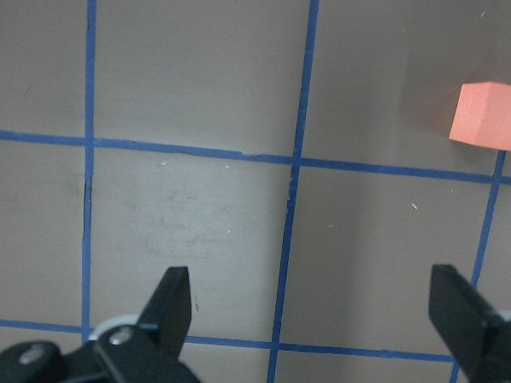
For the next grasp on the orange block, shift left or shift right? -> Right
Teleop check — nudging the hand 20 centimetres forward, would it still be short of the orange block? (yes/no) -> Yes
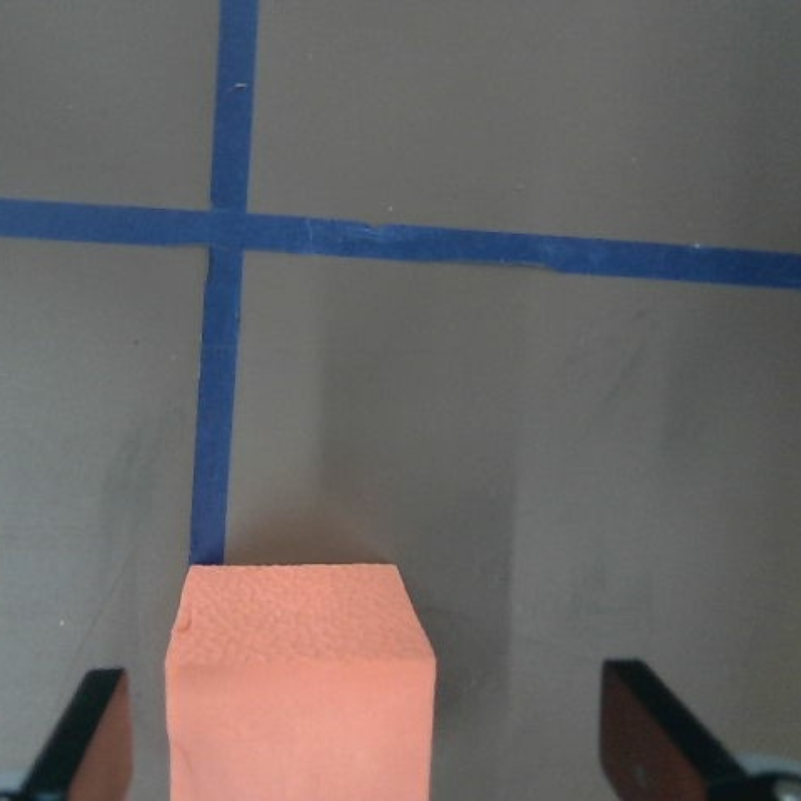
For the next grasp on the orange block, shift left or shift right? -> Left
